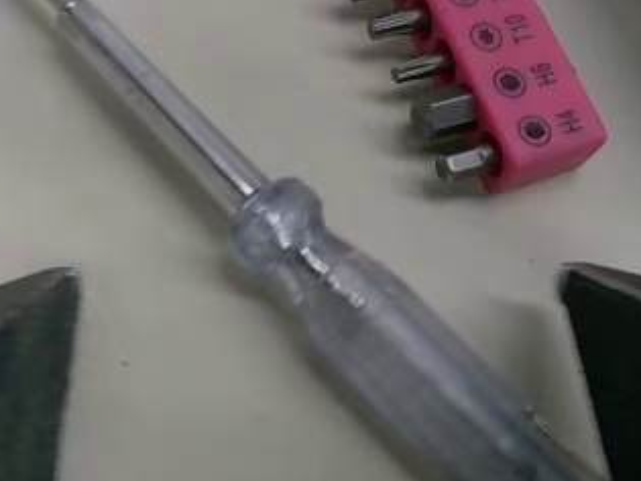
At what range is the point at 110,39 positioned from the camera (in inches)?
4.26

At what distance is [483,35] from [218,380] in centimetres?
5.9

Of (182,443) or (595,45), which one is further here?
(595,45)

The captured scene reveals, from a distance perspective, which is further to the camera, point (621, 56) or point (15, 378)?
point (621, 56)

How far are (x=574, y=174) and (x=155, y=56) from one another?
6.2 cm

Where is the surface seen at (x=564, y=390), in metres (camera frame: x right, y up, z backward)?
(0.031, -0.019, -0.103)

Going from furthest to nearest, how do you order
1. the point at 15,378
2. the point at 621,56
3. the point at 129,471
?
the point at 621,56 → the point at 129,471 → the point at 15,378

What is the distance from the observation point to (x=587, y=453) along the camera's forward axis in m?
0.101

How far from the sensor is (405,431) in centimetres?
9.6

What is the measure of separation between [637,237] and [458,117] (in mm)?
30

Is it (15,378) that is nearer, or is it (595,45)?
(15,378)

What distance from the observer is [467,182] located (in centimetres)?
11.2

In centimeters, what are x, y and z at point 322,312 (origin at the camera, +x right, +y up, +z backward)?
(0.0, -0.9, -9.7)

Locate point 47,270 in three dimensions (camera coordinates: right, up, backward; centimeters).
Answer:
(-3.4, -0.4, -9.9)

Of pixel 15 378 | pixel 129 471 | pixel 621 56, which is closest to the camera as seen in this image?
pixel 15 378

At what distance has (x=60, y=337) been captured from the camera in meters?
0.091

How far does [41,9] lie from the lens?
11.6 centimetres

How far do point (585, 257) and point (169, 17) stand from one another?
0.223 feet

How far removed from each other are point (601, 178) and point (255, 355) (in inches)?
2.16

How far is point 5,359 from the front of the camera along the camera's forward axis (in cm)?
7.2

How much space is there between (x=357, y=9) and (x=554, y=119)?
3.4cm

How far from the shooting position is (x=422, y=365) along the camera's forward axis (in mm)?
94

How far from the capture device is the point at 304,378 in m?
0.101
